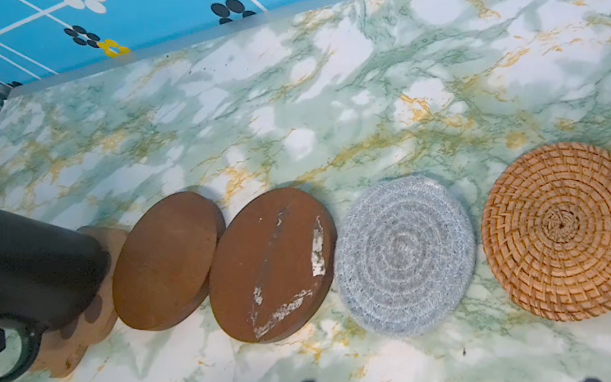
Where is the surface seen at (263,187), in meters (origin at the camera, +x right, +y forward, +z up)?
(-0.030, 0.412, 0.004)

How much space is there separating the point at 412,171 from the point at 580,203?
0.408 ft

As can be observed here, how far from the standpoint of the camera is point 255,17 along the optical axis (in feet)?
1.780

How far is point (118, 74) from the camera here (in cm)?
62.5

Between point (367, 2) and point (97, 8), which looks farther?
point (97, 8)

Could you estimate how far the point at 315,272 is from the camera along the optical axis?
0.334 meters

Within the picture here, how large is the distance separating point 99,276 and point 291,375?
8.90 inches

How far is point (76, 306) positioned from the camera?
467 millimetres

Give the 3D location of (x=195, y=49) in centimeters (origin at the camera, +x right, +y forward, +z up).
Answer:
(-11.5, 55.4, 15.3)

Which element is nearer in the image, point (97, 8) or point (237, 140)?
point (237, 140)

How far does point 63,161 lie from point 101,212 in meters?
0.117

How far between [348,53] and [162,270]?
0.770ft

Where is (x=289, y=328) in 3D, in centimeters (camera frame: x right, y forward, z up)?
(-0.6, 33.4, -8.9)

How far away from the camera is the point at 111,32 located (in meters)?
0.650

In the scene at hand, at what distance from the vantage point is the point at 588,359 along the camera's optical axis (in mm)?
218

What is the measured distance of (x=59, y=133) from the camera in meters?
0.644

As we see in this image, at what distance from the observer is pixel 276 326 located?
338 millimetres

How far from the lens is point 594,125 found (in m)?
0.252

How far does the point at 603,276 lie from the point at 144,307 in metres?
0.355

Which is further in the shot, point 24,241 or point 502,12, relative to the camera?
point 24,241

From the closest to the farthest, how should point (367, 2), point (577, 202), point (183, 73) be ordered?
point (577, 202), point (367, 2), point (183, 73)

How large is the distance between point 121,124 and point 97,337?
224 millimetres

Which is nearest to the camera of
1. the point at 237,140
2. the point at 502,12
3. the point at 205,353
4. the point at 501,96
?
the point at 501,96
